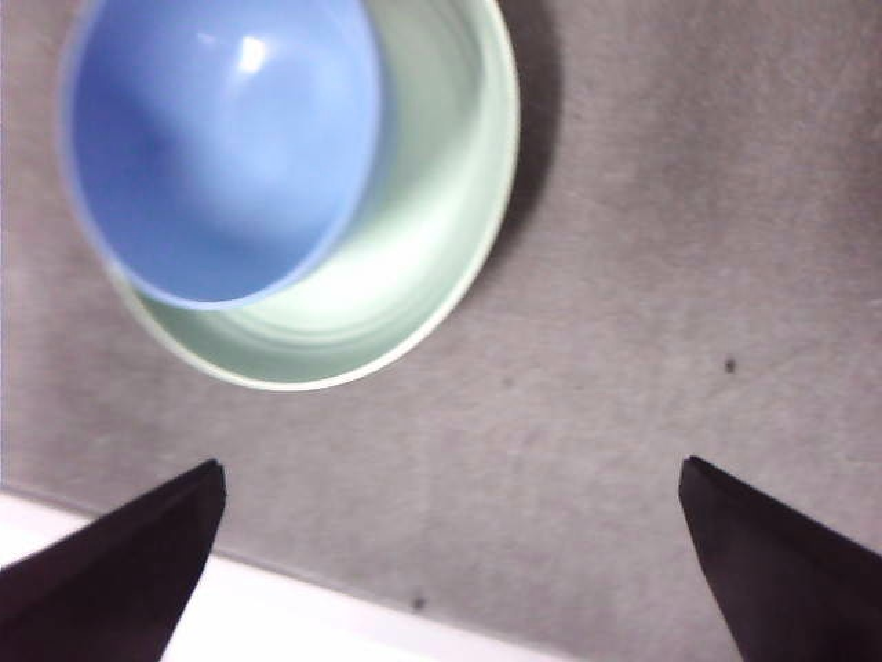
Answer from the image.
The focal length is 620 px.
Input: How much should the hand move in the plane at right angles to the fingers to point right at the bowl @ <221, 145>? Roughly is fine.
Output: left 103 mm; up 48 mm
Input: How far must the jaws travel forward to reach the level of the bowl @ <221, 145>? Roughly is fine.
Output: 185 mm
